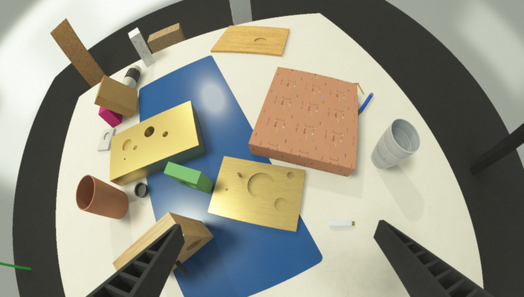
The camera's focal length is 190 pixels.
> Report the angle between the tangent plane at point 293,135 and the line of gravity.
90°
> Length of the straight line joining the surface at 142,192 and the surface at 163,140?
11.6 cm
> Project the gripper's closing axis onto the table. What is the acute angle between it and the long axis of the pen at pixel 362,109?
47°
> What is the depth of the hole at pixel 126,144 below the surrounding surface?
0.6 cm
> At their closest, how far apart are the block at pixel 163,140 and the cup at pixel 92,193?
0.8 cm
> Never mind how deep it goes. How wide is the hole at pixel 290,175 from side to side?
1.3 cm
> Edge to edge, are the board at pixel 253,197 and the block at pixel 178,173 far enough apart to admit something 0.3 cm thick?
Yes
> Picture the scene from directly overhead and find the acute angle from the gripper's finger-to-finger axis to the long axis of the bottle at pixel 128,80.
84°
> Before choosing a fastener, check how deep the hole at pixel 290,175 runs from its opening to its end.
0.7 cm
